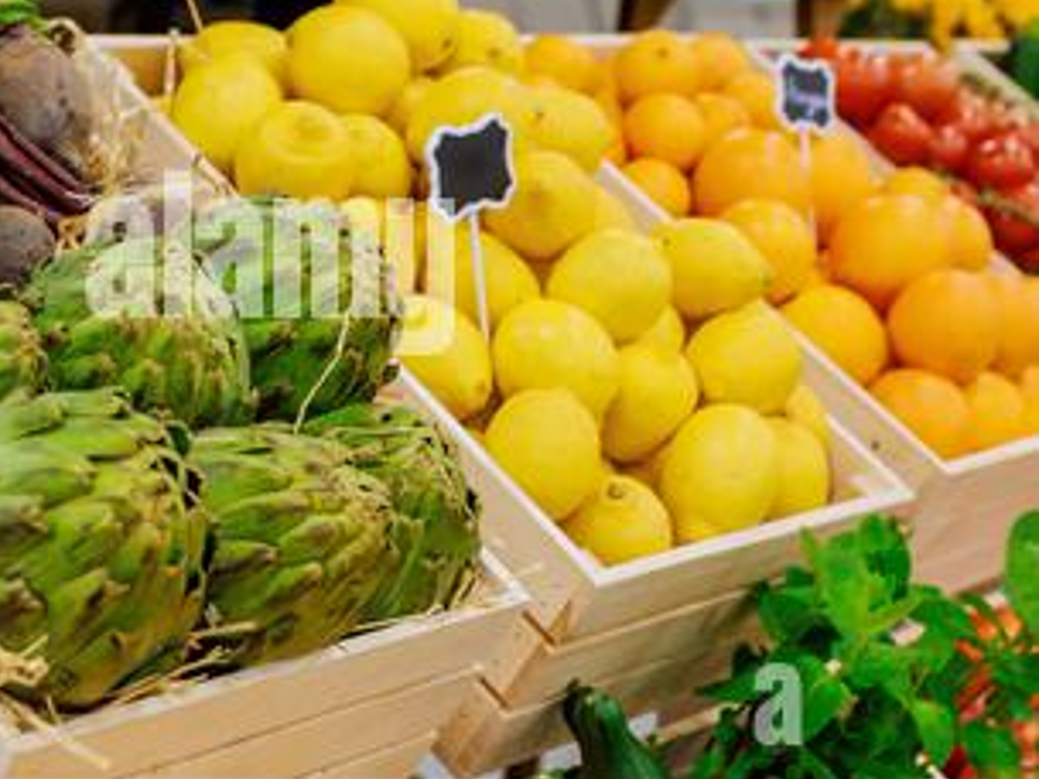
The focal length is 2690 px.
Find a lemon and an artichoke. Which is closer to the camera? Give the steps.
Lemon: pixel (719, 473), depth ≈ 134.9 cm
Artichoke: pixel (63, 548), depth ≈ 94.5 cm
Depths: 94.5 < 134.9
Closer: artichoke
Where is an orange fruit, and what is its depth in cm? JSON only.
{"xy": [890, 247], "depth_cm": 158.0}
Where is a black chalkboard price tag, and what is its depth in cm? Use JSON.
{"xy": [473, 182], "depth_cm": 131.7}
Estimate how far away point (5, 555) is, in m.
0.95
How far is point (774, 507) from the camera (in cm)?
139.5
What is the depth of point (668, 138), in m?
1.62
